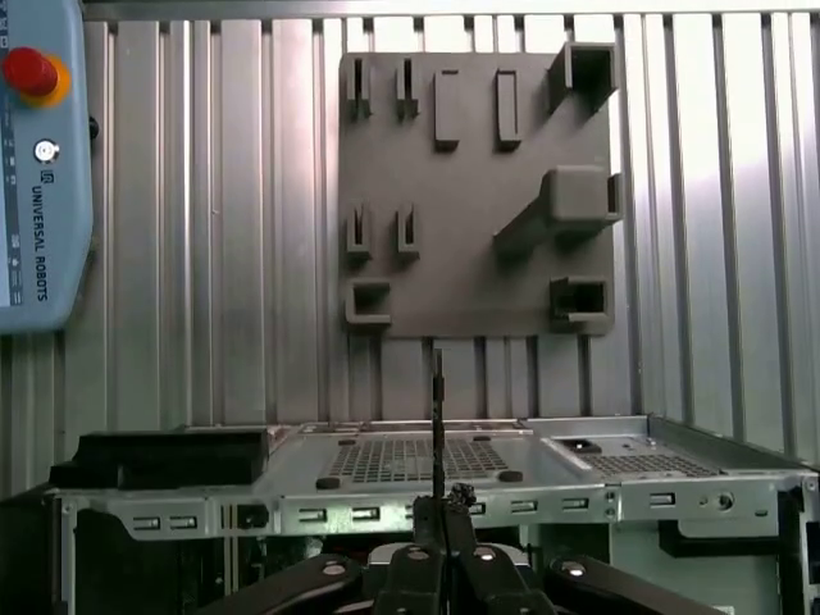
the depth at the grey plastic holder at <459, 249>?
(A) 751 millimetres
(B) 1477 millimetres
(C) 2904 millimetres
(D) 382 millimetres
D
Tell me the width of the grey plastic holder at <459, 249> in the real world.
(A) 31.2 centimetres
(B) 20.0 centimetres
B
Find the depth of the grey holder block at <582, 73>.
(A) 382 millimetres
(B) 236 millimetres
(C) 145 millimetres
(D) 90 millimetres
A
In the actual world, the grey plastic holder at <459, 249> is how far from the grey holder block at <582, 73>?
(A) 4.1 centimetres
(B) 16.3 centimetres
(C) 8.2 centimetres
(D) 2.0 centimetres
B
